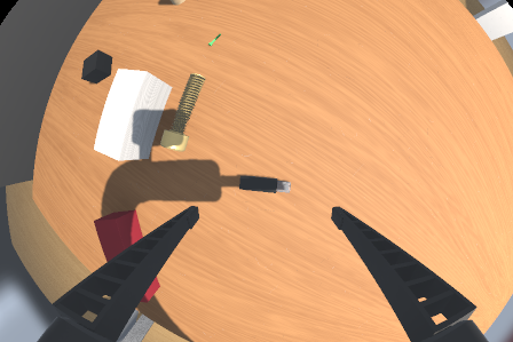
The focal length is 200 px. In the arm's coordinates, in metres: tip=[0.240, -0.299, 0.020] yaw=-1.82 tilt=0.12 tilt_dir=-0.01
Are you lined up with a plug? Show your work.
Plug: pixel (263, 184)
Spot straight below the gripper: (267, 192)
Offset right in the picture: about -0.004 m
Offset up in the picture: about 0.010 m
Picture right, in the arm's axes = (cos(yaw), sin(yaw)) = (cos(-1.82), sin(-1.82)) = (-0.247, -0.969)
Picture up, in the arm's axes = (-sin(yaw), cos(yaw)) = (0.969, -0.247)
Move = offset right * picture right + offset up * picture up = -0.004 * (-0.247, -0.969) + 0.010 * (0.969, -0.247) = (0.011, 0.001) m
New position = tip + move = (0.240, -0.299) + (0.011, 0.001) = (0.251, -0.298) m
Length of the move = sqrt(0.011^2 + 0.001^2) = 0.011 m
Lined up (within 0.02 m)? 0.011 < 0.02, so yes
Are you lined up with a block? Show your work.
Block: pixel (131, 114)
Spot straight below the gripper: (267, 192)
Offset right in the picture: about -0.138 m
Offset up in the picture: about 0.091 m
Picture right, in the arm's axes = (cos(yaw), sin(yaw)) = (cos(-1.82), sin(-1.82)) = (-0.247, -0.969)
Picture up, in the arm's axes = (-sin(yaw), cos(yaw)) = (0.969, -0.247)
Move = offset right * picture right + offset up * picture up = -0.138 * (-0.247, -0.969) + 0.091 * (0.969, -0.247) = (0.122, 0.111) m
New position = tip + move = (0.240, -0.299) + (0.122, 0.111) = (0.362, -0.188) m
Length of the move = sqrt(0.122^2 + 0.111^2) = 0.165 m
Lined up (within 0.02 m)? 0.165 >= 0.02, so no
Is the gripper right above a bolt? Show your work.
Bolt: pixel (183, 111)
Spot straight below the gripper: (267, 192)
Offset right in the picture: about -0.091 m
Offset up in the picture: about 0.094 m
Picture right, in the arm's axes = (cos(yaw), sin(yaw)) = (cos(-1.82), sin(-1.82)) = (-0.247, -0.969)
Picture up, in the arm's axes = (-sin(yaw), cos(yaw)) = (0.969, -0.247)
Move = offset right * picture right + offset up * picture up = -0.091 * (-0.247, -0.969) + 0.094 * (0.969, -0.247) = (0.114, 0.065) m
New position = tip + move = (0.240, -0.299) + (0.114, 0.065) = (0.354, -0.234) m
Length of the move = sqrt(0.114^2 + 0.065^2) = 0.131 m
Lined up (within 0.02 m)? 0.131 >= 0.02, so no
